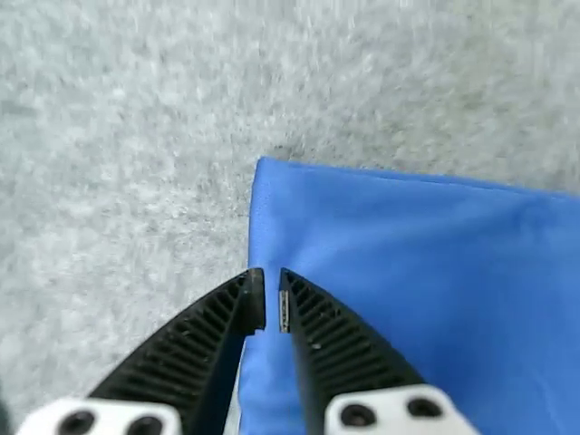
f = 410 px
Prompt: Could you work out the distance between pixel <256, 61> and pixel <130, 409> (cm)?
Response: Around 13.8 cm.

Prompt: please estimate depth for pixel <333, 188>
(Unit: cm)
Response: Pixel <333, 188> sits about 16.3 cm away.

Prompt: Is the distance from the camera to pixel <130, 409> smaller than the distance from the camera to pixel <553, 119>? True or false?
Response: True

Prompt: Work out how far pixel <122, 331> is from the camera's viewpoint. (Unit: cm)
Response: 18.5 cm, roughly.

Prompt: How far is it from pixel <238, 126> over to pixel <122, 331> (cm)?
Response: It comes to 10.5 cm.

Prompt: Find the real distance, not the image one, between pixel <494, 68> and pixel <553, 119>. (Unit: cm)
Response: Best guess: 3.3 cm.

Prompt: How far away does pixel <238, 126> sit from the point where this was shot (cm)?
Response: Around 17.3 cm.

